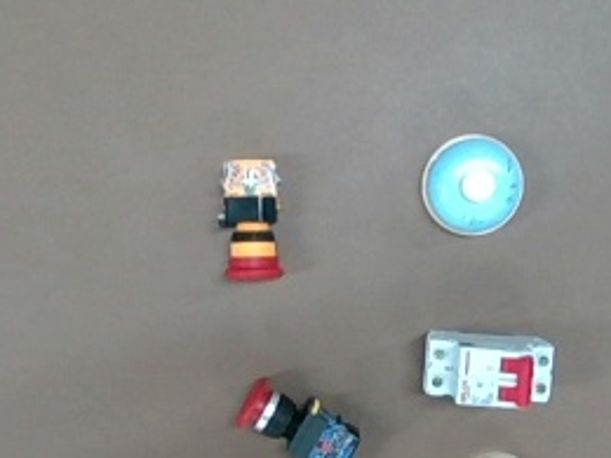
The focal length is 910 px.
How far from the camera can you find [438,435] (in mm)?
608

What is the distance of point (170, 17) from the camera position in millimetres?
608

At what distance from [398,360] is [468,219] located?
10.9cm

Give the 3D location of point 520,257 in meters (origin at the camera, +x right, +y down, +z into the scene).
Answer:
(0.141, 0.019, 0.599)

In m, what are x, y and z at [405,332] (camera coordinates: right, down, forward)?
(0.067, 0.070, 0.606)

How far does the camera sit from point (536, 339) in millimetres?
573

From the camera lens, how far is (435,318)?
60.4cm

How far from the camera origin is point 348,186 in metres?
0.605

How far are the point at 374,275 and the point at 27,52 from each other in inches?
10.81

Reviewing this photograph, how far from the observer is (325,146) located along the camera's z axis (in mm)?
605

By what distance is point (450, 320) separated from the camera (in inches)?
23.78

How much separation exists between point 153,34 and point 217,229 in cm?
13.4

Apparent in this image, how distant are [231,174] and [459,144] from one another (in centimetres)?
14.5

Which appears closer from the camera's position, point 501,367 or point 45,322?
point 501,367

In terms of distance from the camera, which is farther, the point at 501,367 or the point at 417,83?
the point at 417,83

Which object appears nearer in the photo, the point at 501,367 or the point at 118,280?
the point at 501,367

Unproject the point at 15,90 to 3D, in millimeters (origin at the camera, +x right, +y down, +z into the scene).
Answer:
(-194, -92, 617)

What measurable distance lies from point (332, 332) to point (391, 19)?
8.15 inches

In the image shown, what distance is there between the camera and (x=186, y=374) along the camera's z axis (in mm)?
617

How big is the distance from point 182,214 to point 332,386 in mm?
153

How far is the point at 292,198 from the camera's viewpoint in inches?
23.93
